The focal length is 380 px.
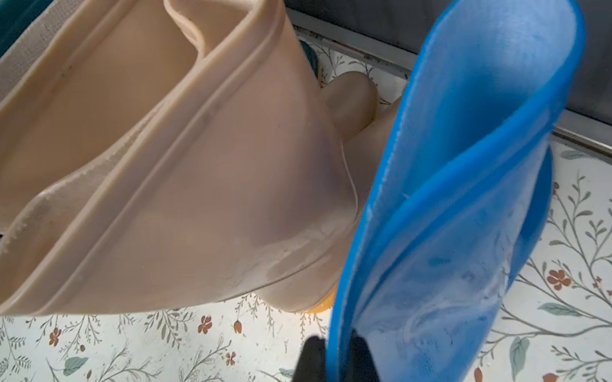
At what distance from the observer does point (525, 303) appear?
0.301 m

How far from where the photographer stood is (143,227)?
0.514ft

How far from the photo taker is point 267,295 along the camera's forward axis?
0.969ft

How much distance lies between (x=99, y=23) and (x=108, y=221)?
11.8cm

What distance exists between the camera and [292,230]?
23.1 centimetres

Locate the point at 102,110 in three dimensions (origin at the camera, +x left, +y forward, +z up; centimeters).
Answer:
(11.5, 22.4, 4.4)

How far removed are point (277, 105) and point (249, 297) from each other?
0.273m

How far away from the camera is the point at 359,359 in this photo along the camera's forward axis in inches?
3.29

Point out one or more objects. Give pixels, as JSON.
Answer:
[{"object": "bright blue rain boot", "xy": [459, 222]}]

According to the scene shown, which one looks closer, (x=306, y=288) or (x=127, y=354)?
(x=306, y=288)

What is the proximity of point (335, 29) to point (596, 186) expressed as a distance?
0.357 meters

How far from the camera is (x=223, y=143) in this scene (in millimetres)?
163

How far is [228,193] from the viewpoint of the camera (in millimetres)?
179

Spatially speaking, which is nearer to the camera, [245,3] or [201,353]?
[245,3]

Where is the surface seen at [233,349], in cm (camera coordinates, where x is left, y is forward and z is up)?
(6.8, 39.5, -14.0)

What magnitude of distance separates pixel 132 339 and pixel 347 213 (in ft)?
0.992

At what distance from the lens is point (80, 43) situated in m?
0.203

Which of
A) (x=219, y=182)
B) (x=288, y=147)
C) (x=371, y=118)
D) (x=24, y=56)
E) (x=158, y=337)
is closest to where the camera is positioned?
(x=219, y=182)
